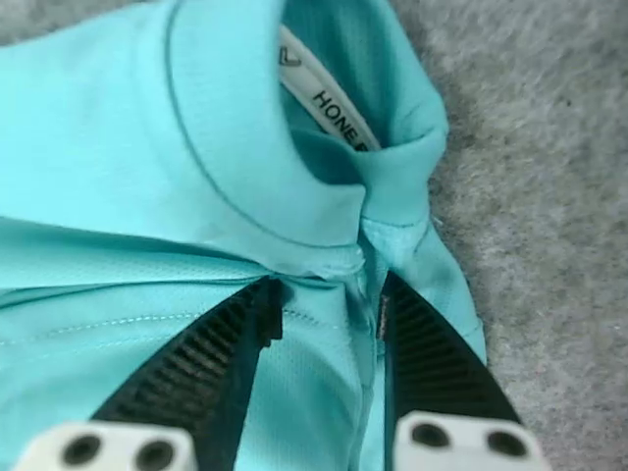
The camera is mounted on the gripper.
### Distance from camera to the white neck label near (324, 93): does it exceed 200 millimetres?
no

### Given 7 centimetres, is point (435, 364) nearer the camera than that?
no

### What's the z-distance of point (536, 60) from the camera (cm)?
Estimated at 9.9 centimetres.

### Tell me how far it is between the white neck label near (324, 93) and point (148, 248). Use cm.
Close to 6.1 centimetres.

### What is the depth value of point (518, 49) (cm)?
9.8 centimetres from the camera.

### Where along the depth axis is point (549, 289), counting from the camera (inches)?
The camera is 5.3 inches from point (549, 289).

